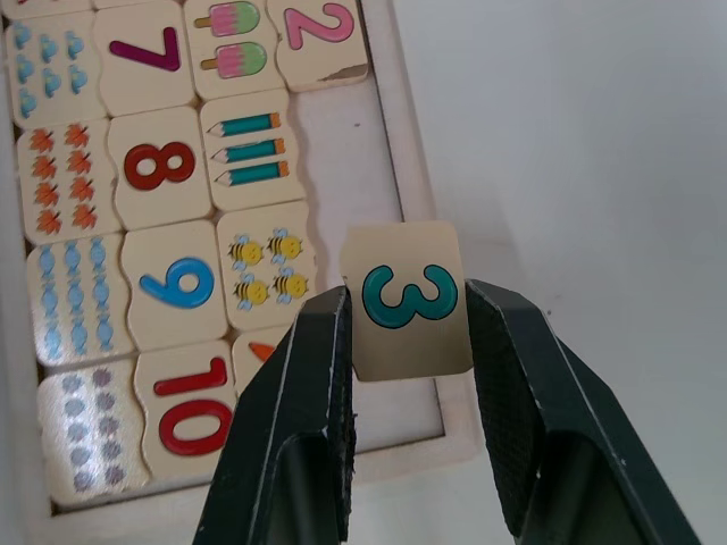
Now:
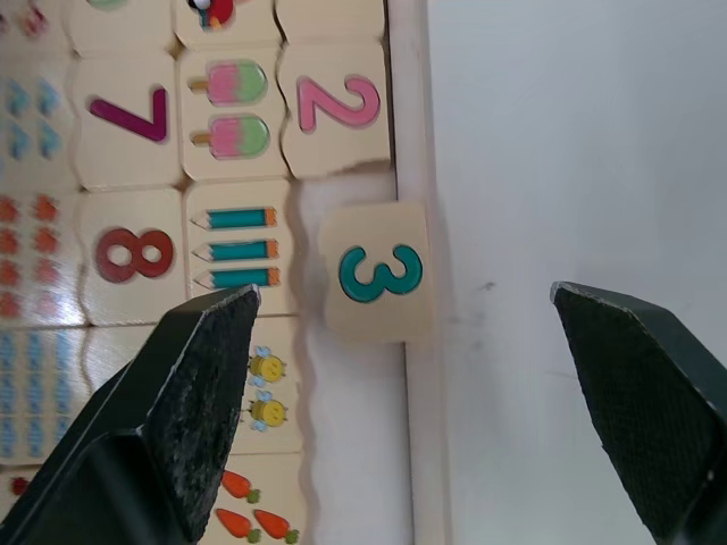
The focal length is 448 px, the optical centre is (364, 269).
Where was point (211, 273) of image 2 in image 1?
[229, 172]
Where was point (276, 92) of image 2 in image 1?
[267, 22]
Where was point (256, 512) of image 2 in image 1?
hidden
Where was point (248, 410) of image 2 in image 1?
[273, 286]
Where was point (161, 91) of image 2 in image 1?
[170, 29]
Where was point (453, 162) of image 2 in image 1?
[422, 64]
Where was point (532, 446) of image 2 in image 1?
[526, 293]
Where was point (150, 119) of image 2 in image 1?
[163, 53]
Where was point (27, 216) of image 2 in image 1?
[62, 144]
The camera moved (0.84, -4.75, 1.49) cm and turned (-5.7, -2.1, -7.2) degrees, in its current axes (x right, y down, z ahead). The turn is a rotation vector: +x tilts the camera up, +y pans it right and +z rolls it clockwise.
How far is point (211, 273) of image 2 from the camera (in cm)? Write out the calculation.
Match in image 1: (229, 172)
Lens distortion: small
With the camera's turn undone = (229, 172) rotated by (5.7, 2.1, 7.2) degrees = (259, 110)
Parallax in y = 110 − 273 = -163 px
Pixels from centre = 110 − 269 = -159 px
Depth = (focal length × move down − pixels from centre × move ahead) / parallax = (448 × (-4.75) − (-159) × 1.49) / (-163) = (-2128 − (-236.91)) / (-163) = -1891.09 / (-163) = 11.6 cm
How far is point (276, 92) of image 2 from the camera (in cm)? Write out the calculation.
Match in image 1: (267, 22)
Lens distortion: small
With the camera's turn undone = (267, 22) rotated by (5.7, 2.1, 7.2) degrees = (315, -48)
Parallax in y = -48 − 92 = -140 px
Pixels from centre = -48 − 269 = -317 px
Depth = (focal length × move down − pixels from centre × move ahead) / parallax = (448 × (-4.75) − (-317) × 1.49) / (-140) = (-2128 − (-472.33)) / (-140) = -1655.67 / (-140) = 11.8 cm
